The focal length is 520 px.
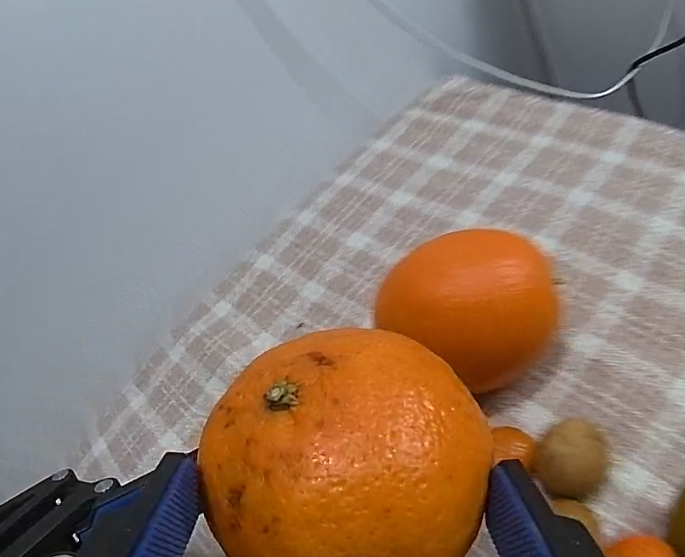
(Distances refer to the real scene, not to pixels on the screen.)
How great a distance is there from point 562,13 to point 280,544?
51.8 centimetres

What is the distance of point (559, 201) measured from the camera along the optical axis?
0.228 meters

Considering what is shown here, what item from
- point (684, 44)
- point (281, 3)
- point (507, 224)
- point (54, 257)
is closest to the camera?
point (507, 224)

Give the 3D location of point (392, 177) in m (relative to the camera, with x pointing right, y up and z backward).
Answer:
(0.028, 0.057, -0.290)

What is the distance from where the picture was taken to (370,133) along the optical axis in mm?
364

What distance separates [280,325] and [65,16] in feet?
0.646

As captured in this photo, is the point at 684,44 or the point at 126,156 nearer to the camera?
the point at 126,156

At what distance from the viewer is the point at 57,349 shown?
279mm

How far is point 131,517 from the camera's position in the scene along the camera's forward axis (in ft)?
0.275

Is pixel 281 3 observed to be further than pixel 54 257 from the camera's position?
Yes

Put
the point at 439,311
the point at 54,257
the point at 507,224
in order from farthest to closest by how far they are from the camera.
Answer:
1. the point at 54,257
2. the point at 507,224
3. the point at 439,311

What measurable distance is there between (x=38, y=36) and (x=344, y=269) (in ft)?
0.658

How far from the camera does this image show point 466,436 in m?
0.108

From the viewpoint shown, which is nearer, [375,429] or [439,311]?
[375,429]

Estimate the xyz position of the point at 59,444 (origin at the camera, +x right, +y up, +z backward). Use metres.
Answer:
(-0.188, -0.106, -0.298)

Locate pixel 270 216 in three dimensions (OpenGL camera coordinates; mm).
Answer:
(-47, 41, -339)

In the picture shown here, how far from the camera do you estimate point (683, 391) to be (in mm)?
150

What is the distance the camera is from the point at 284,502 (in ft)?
0.324

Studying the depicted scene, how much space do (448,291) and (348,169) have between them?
0.165 meters

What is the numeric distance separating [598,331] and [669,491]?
0.221 ft

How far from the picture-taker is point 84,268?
27.5 centimetres

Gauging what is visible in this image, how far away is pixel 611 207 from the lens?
0.213 meters

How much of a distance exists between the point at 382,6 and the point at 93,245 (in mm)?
247
